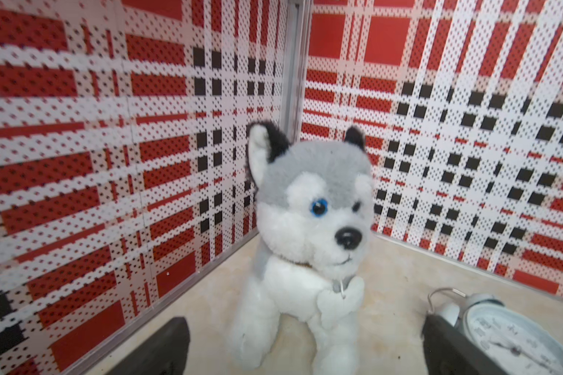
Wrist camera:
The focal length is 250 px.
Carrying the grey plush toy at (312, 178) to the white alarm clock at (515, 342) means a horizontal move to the right in the frame.
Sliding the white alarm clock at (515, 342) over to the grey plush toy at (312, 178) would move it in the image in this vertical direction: up.
